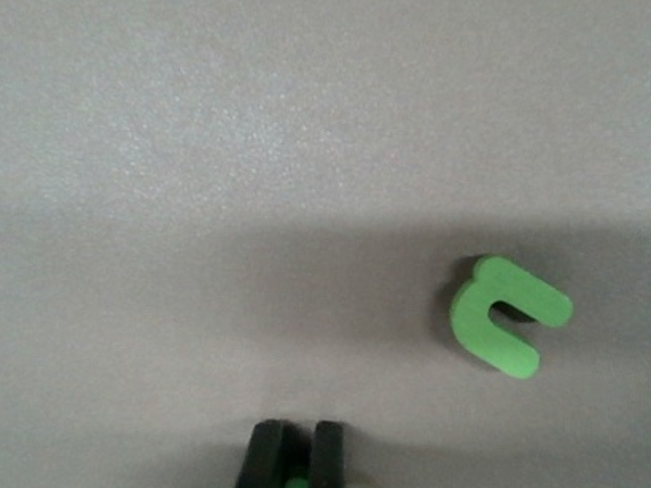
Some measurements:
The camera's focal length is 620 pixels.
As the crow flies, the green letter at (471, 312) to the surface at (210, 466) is 3 inches.
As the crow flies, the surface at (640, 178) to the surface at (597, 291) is 1 inch.
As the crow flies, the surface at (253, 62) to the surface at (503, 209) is 3 inches.
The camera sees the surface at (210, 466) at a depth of 6 inches.
